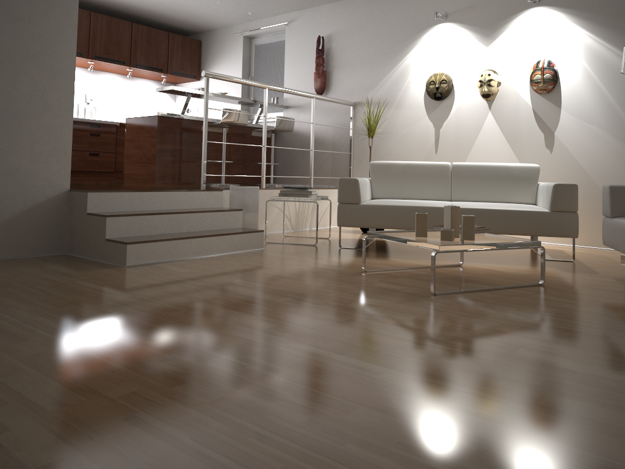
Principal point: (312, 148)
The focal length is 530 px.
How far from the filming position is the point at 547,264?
3.79 m

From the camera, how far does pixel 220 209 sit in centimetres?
423

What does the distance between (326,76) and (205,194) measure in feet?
9.55

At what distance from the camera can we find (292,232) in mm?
5445

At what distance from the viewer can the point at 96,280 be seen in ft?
9.38

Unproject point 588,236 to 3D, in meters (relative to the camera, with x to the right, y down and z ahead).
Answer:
(2.50, 0.79, 4.83)

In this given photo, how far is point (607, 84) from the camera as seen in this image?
4.80 m

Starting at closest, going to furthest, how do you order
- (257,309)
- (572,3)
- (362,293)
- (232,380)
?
(232,380)
(257,309)
(362,293)
(572,3)

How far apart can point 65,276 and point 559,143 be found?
14.1 feet

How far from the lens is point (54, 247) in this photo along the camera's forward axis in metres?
3.69

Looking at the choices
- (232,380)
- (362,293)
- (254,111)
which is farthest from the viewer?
(254,111)

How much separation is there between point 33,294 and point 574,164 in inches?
176

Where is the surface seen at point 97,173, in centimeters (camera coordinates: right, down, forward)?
(-286, 33, 711)

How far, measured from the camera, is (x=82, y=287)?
8.82 ft

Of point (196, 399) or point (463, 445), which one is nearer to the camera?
point (463, 445)

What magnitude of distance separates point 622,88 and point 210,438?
476cm

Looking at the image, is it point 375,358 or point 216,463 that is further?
point 375,358

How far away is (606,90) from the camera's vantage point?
4804 mm

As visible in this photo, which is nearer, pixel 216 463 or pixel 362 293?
pixel 216 463

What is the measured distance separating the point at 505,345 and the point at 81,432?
1400mm

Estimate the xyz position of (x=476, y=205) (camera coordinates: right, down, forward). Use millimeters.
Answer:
(1259, 433, 4090)

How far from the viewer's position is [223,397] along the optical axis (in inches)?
55.4

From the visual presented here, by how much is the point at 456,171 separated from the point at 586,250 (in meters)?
1.32
